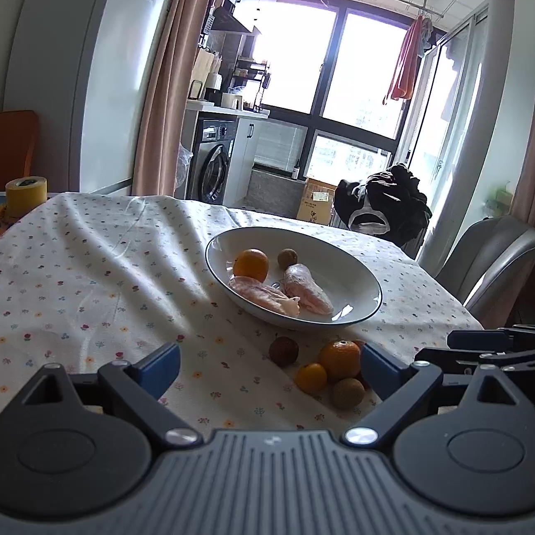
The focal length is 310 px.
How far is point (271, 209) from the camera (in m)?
2.939
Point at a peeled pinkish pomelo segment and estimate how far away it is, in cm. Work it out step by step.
Location: (262, 294)
Edges: (229, 280), (299, 310)
Size in the image = sqrt((299 - 229)^2 + (310 - 280)^2) = 76 px
Actual size: about 7.5 cm
Distance = focal length * actual size / size in the image = 310 * 7.5 / 76 = 30.6 cm
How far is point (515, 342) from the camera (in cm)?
17.5
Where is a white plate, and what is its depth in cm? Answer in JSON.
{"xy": [352, 287], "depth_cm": 38.1}
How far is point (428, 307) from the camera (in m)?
0.420
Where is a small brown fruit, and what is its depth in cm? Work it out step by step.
Location: (283, 351)
Edges: (273, 341), (295, 361)
Size in the image = sqrt((295 - 273)^2 + (361 - 341)^2) = 30 px
Actual size: about 2.6 cm
Distance = focal length * actual size / size in the image = 310 * 2.6 / 30 = 26.9 cm
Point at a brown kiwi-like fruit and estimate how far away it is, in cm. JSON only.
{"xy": [347, 394], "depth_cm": 22.6}
